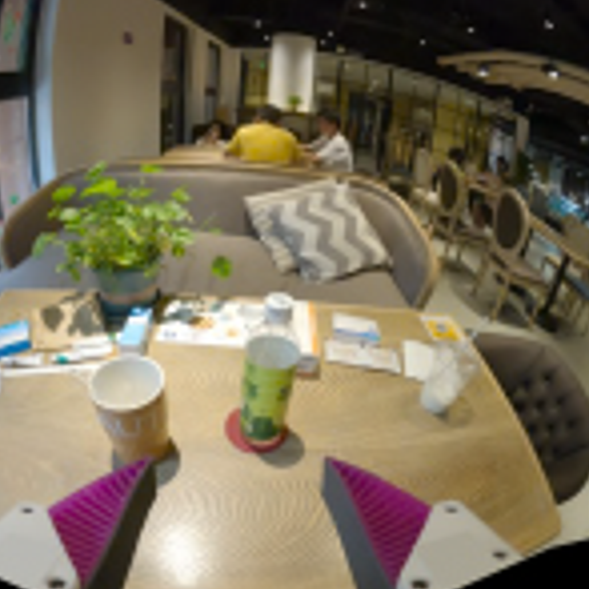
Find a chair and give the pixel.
(534, 386)
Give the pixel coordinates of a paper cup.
(134, 410)
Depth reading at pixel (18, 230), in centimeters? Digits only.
112.1
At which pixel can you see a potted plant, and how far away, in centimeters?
(114, 234), 54.9 cm
